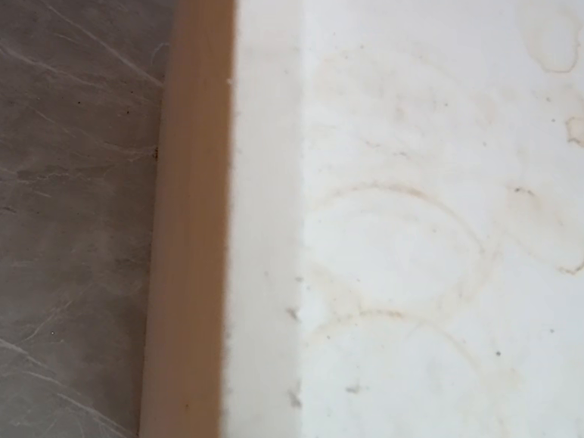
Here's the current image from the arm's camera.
- I'd like the distance from the camera to the surface at <150, 70>.
A) 79 centimetres
B) 37 centimetres
- B
- Estimate the distance that separates the surface at <246, 270> and the surface at <324, 155>.
A) 5 centimetres
B) 8 centimetres
C) 11 centimetres
- A
- How much distance separates the camera from the surface at <462, 236>?
A) 34 centimetres
B) 52 centimetres
C) 22 centimetres
D) 14 centimetres
- D
- From this vantage point, how far off is the surface at <28, 382>?
A) 31 centimetres
B) 15 centimetres
- A
- Compute the depth of the surface at <285, 331> in camera coordinates.
A) 2 centimetres
B) 18 centimetres
C) 4 centimetres
D) 8 centimetres
- D
- Estimate depth: the surface at <324, 155>.
A) 24 centimetres
B) 13 centimetres
- B
- How far back from the lens is the surface at <246, 270>?
A) 8 centimetres
B) 3 centimetres
C) 5 centimetres
D) 15 centimetres
- A
- Range to the surface at <555, 321>?
A) 49 centimetres
B) 27 centimetres
C) 14 centimetres
- C
